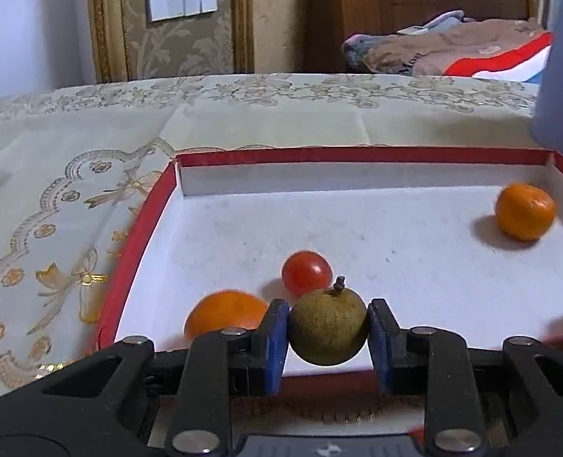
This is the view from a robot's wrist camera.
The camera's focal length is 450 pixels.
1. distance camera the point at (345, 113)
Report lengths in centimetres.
~48.2cm
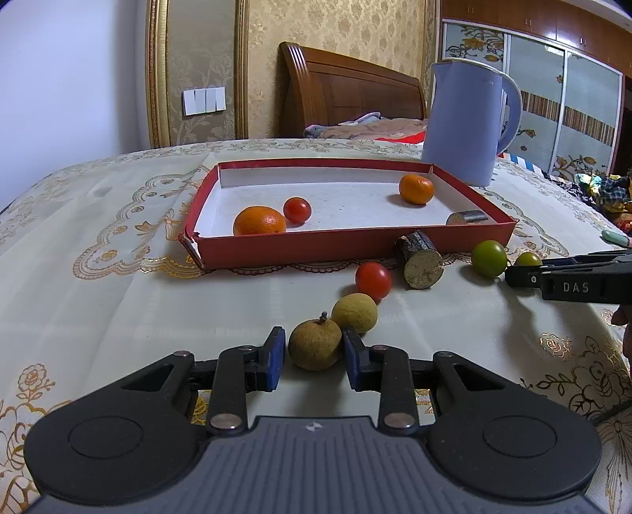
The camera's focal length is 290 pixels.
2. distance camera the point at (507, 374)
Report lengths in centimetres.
~14.9cm
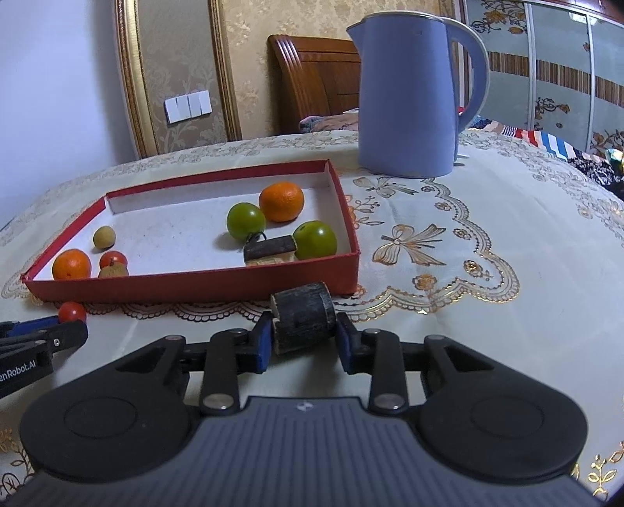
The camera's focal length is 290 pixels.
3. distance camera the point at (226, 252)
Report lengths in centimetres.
~24.9cm
